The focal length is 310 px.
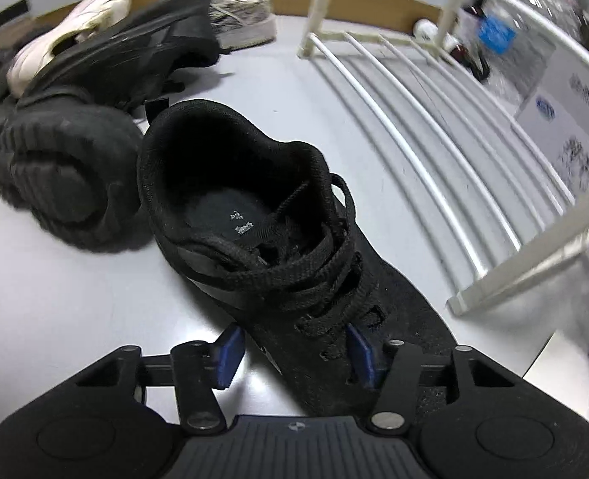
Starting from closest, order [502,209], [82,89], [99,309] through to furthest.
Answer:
[99,309] → [82,89] → [502,209]

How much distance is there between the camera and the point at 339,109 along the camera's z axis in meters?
0.365

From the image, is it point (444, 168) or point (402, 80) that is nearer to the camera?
point (444, 168)

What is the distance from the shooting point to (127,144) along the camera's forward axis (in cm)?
18.4

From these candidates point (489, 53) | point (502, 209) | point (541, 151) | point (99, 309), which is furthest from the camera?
point (489, 53)

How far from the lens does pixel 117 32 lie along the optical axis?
252 mm

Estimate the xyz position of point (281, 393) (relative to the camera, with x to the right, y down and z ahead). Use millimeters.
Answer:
(-9, 106, 199)

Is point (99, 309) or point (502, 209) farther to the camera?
point (502, 209)

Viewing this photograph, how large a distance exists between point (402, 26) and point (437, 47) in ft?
0.541

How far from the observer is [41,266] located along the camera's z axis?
8.60 inches

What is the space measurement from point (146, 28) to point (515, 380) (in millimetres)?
407

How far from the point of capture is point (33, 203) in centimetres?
19.5

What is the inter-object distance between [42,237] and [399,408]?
0.321m

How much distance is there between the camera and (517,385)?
0.061 metres

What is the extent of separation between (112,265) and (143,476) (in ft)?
0.757

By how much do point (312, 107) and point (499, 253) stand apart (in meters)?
0.273

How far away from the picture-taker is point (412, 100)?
1.080 feet

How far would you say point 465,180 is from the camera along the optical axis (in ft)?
1.088

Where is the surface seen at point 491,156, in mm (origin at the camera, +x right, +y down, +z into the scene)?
(233, -102, 312)

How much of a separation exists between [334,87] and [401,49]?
0.802 feet

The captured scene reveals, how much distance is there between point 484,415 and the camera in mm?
52

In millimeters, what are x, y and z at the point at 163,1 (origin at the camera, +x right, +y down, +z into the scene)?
(-151, -278, 263)

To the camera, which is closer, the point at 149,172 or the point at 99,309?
the point at 149,172
